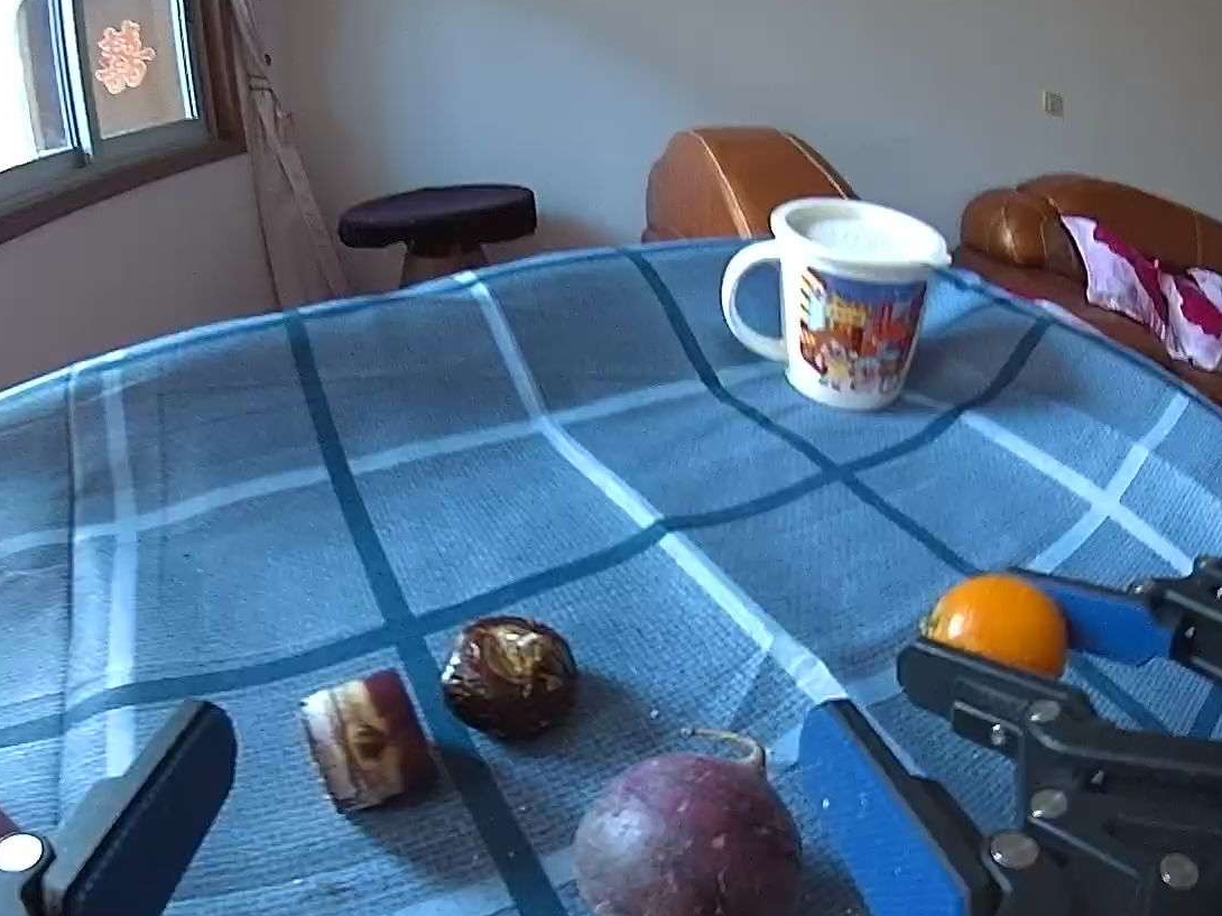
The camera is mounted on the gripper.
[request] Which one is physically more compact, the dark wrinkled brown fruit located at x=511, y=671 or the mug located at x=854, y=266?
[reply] The dark wrinkled brown fruit
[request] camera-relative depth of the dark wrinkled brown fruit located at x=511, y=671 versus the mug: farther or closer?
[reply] Closer
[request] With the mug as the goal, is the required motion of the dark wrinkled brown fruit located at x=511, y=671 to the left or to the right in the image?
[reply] Right
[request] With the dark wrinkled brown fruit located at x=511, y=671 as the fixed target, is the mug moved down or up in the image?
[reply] Down
